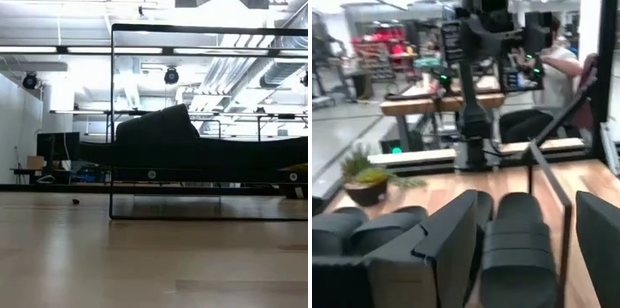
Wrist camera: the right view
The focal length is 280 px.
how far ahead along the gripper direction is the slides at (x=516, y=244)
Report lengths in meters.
0.204
